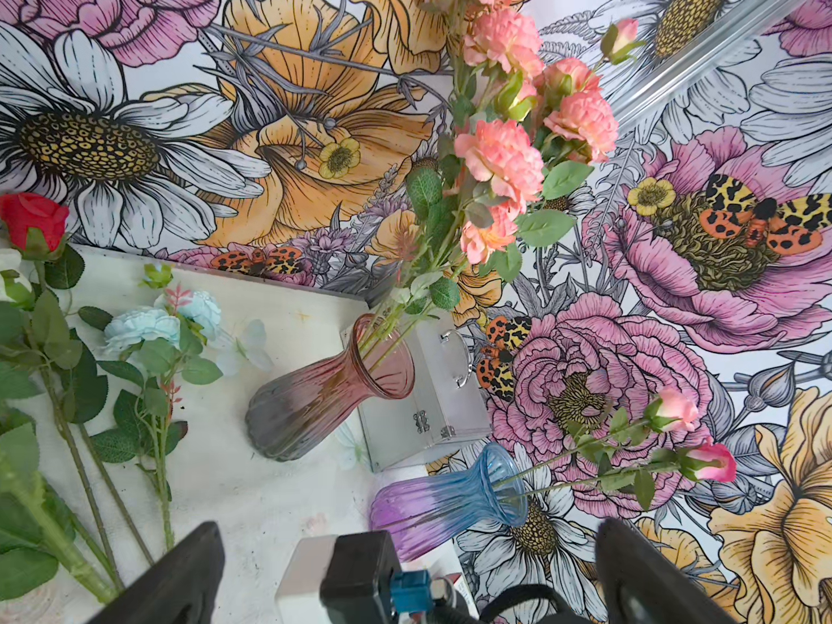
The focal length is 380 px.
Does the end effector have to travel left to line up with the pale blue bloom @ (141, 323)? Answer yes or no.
yes
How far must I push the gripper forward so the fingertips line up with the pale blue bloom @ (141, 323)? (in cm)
29.4
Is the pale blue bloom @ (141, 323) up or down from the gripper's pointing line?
down
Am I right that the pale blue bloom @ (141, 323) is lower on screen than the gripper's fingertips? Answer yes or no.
no
